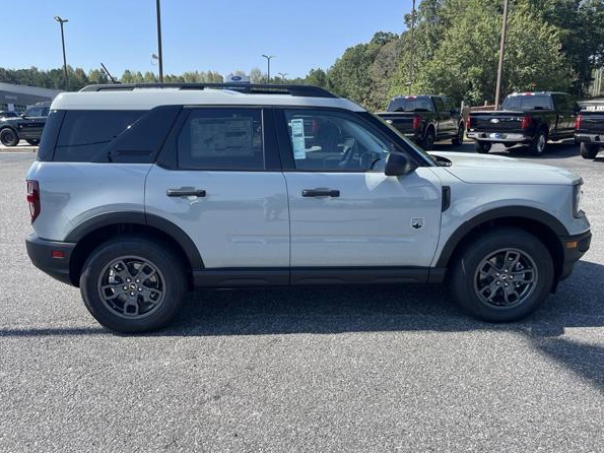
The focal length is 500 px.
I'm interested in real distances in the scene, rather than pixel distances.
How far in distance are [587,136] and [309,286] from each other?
13.0 metres

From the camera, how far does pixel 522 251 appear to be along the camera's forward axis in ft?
13.0

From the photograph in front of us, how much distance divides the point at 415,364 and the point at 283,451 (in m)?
1.25

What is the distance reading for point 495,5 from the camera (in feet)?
147

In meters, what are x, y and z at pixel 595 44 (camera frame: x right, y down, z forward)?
(34.49, -21.43, 58.57)

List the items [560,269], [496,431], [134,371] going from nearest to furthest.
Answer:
[496,431] → [134,371] → [560,269]

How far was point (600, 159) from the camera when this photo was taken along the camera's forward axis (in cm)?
1485

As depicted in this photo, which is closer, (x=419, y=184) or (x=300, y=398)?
(x=300, y=398)

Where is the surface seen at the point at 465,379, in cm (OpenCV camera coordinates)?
(107, 100, 324)

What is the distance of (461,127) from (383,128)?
16.8 meters

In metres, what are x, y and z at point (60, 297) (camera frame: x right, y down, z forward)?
(-2.28, 0.67, 4.65)

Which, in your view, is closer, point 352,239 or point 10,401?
point 10,401

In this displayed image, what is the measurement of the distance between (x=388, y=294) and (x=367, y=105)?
2718 inches

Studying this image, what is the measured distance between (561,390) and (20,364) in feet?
11.8

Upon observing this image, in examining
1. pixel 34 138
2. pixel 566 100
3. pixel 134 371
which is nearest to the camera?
pixel 134 371

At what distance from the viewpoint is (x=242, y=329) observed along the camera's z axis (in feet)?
13.1

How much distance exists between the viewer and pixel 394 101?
17263 millimetres

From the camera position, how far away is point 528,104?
16202 mm

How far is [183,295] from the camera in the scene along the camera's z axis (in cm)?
389

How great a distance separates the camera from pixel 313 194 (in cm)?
373

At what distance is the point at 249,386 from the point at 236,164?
1.64 meters

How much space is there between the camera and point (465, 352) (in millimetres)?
3586

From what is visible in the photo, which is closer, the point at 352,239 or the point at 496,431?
the point at 496,431
